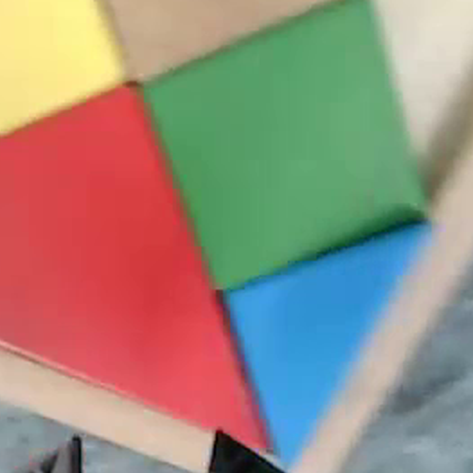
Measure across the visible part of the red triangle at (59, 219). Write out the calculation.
True size ≈ 4.5 cm
Edges: (10, 345), (110, 92)
Size in pixels = sqrt((110 - 10)^2 + (345 - 92)^2) = 272 px
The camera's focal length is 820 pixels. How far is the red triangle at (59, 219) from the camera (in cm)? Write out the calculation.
Distance from the camera = focal length * true size / size in pixels = 820 * 4.5 / 272 = 13.6 cm
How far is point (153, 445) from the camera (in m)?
0.150
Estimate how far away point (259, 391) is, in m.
0.147
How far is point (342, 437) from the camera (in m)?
0.151
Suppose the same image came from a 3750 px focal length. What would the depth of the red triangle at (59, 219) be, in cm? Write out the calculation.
Distance from the camera = focal length * true size / size in pixels = 3750 * 4.5 / 272 = 62.0 cm
